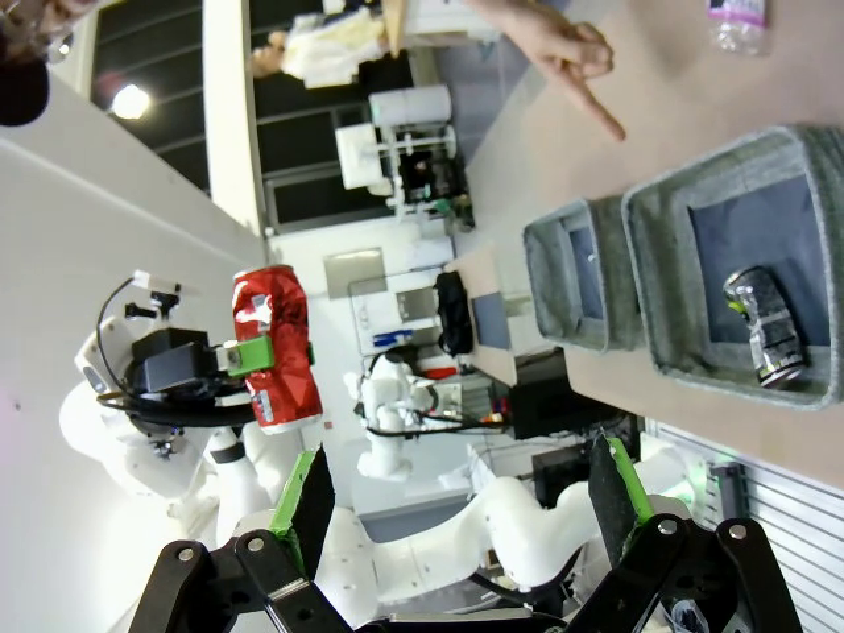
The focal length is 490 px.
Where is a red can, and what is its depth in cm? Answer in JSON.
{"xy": [271, 302], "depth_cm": 35.4}
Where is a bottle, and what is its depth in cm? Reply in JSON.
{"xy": [740, 20], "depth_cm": 29.0}
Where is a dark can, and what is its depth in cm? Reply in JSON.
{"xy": [752, 290], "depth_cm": 37.7}
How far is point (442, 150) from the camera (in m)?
4.796
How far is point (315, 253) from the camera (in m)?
5.668
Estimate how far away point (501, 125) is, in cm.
326.3
